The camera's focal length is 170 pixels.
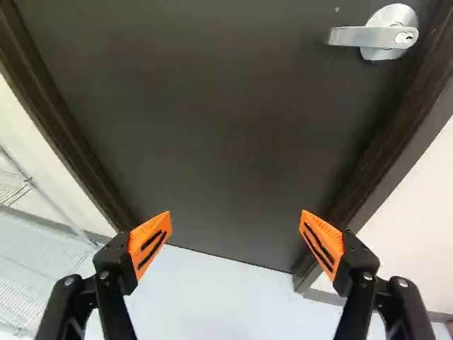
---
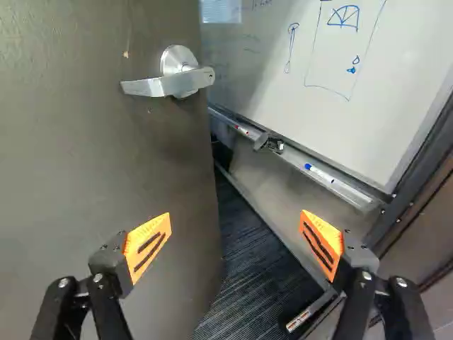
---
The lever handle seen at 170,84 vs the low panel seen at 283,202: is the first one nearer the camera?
Yes.

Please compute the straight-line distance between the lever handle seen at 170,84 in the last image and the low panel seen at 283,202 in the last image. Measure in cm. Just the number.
97.7

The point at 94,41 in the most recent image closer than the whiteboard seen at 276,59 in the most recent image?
Yes.

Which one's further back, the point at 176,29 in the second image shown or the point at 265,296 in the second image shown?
point at 265,296 in the second image shown

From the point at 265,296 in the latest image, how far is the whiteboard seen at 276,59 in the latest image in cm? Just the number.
113.1

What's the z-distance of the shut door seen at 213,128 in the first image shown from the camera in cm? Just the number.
47.0

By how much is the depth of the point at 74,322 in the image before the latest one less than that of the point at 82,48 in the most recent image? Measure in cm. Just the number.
10.6

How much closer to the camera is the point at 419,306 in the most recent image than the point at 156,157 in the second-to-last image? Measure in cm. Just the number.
51.6

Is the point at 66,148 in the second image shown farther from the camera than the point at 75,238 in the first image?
No.

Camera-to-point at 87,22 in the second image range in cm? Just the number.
18.9

